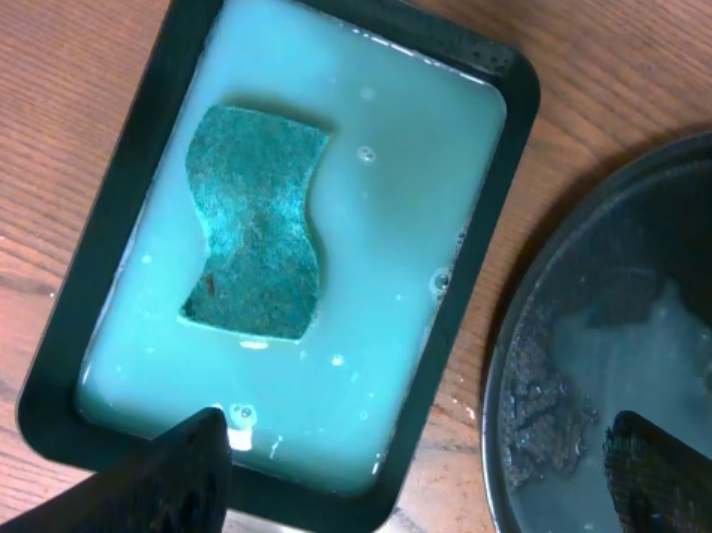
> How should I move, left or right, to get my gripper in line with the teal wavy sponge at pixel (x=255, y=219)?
Left.
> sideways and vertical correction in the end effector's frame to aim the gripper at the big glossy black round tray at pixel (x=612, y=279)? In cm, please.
12.0 centimeters to the right / 7.0 centimeters down.
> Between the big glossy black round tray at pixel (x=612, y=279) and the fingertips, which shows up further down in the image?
The fingertips.
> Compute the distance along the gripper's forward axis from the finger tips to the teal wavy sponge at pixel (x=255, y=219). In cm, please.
16.3 centimeters.
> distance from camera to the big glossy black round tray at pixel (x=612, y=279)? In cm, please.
30.3 centimeters.
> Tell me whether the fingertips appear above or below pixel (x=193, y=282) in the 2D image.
Below.
